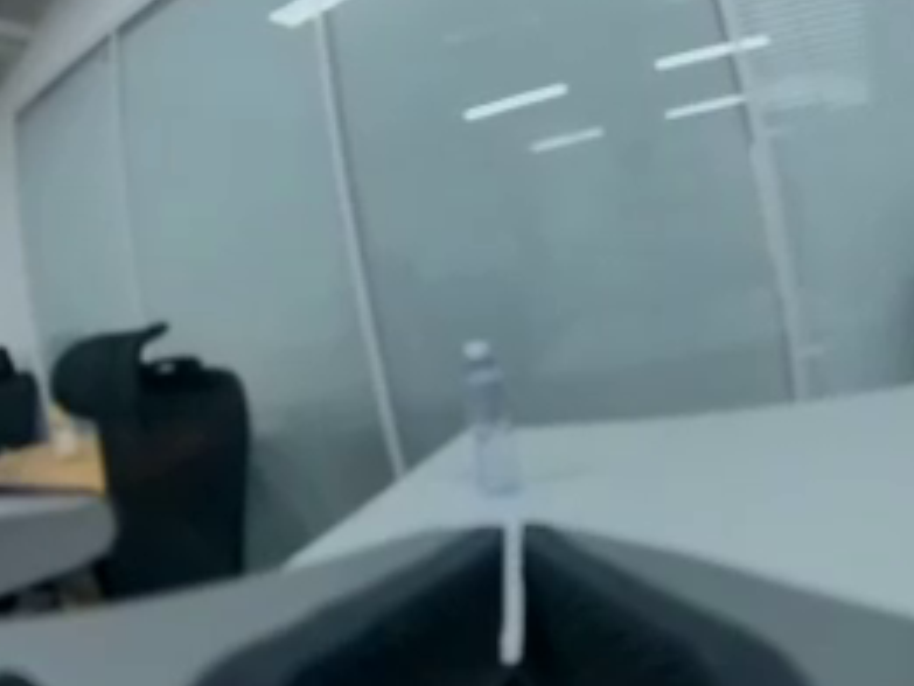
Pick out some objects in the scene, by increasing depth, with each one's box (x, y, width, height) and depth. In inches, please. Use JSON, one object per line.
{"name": "clear plastic bottle", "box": [462, 340, 60, 157], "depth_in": 29.5}
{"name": "black office chair", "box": [53, 322, 196, 276], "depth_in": 30.1}

